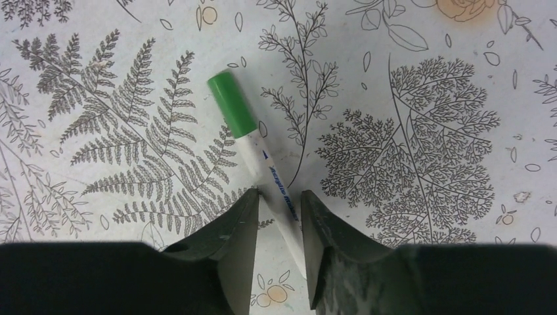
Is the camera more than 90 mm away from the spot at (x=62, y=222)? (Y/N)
Y
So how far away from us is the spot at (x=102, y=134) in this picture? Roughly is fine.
15 cm
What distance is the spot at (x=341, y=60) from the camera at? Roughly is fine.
13 cm
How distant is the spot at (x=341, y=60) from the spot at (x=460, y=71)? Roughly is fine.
6 cm
